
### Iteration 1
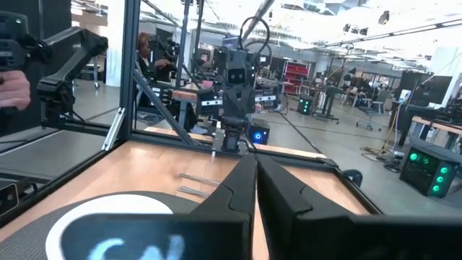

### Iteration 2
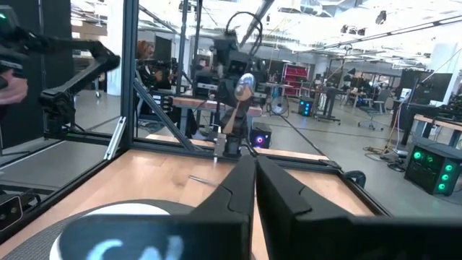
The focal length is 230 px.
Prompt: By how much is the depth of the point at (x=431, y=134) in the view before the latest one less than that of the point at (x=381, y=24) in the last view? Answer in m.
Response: 1.19 meters


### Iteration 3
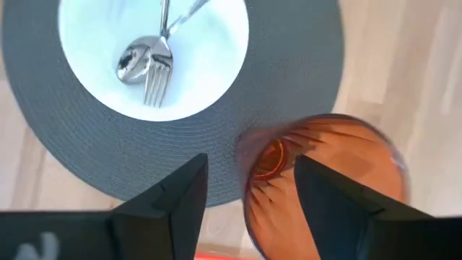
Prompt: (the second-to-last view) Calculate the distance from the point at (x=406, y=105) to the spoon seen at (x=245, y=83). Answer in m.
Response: 4.05 meters

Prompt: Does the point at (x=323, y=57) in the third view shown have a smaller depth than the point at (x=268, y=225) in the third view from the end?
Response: No

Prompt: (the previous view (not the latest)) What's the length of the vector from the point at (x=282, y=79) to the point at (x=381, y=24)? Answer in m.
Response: 2.04 meters

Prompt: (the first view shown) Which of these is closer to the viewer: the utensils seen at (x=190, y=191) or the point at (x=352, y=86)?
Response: The utensils seen at (x=190, y=191)

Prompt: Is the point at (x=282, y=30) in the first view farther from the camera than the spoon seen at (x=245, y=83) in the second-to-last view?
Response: Yes

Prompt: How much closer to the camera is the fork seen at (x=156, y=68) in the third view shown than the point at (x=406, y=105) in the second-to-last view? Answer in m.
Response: 3.30 meters

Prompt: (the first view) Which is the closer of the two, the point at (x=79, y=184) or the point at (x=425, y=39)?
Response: The point at (x=79, y=184)

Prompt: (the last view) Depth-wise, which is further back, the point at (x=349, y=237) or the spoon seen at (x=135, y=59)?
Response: The spoon seen at (x=135, y=59)

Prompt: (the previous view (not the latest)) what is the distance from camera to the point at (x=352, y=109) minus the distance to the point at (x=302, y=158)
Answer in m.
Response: 4.49 meters

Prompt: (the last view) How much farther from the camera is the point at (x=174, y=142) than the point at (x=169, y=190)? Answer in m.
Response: 0.20 meters

